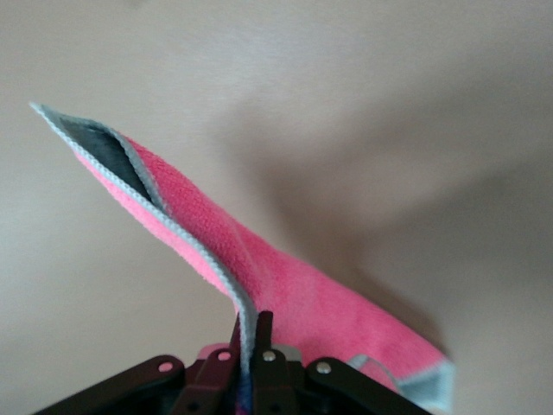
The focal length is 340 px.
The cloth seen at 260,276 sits 6 inches from the camera.
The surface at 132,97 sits 9 inches from the camera.
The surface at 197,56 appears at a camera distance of 8 inches.
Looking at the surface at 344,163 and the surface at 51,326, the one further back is the surface at 51,326.
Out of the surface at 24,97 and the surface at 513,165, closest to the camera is the surface at 513,165.
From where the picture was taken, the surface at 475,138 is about 8 inches away.
